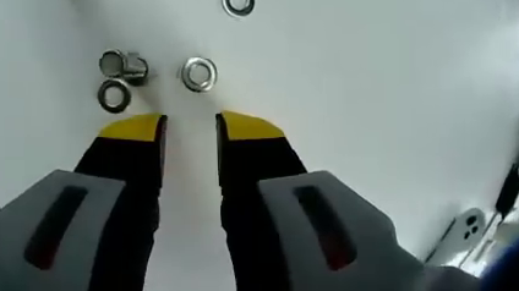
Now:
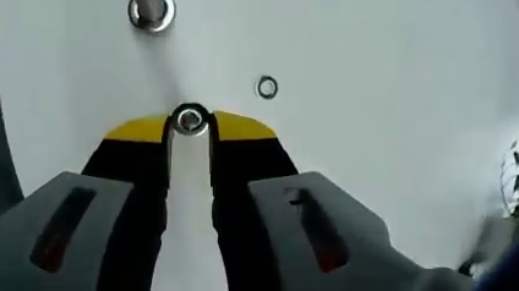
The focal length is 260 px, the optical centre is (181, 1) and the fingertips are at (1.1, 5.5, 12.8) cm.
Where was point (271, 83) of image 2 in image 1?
out of view
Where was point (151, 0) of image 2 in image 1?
out of view
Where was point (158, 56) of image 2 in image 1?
out of view
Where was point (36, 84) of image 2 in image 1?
out of view
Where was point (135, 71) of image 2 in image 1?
[67, 20]
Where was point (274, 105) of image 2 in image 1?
[254, 23]
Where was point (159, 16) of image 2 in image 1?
out of view
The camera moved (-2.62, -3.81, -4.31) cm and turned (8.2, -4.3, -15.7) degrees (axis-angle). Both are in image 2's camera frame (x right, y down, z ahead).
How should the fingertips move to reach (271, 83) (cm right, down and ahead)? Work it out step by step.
Same point in image 1: out of view, so can't triangulate
Depth by eye ~ 19.1 cm
Right of the camera ~ 7.2 cm
Down from the camera ~ 6.6 cm
Offset = (right, down, depth) - fingertips = (7.2, 6.6, 19.1) - (1.1, 5.5, 12.8) = (6.1, 1.1, 6.3) cm
Would the fingertips close on that exact spot? no
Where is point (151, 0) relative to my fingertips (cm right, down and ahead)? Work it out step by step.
Same point in image 1: out of view, so can't triangulate
Depth by eye ~ 16.0 cm
Right of the camera = (x - centre x) * depth / focal length = (151 - 181) * 16.0 / 260 = -1.8 cm
Down from the camera = (y - centre y) * depth / focal length = (0 - 1) * 16.0 / 260 = -0.1 cm
Offset = (right, down, depth) - fingertips = (-1.8, -0.1, 16.0) - (1.1, 5.5, 12.8) = (-2.9, -5.6, 3.2) cm
Would the fingertips close on that exact spot? no
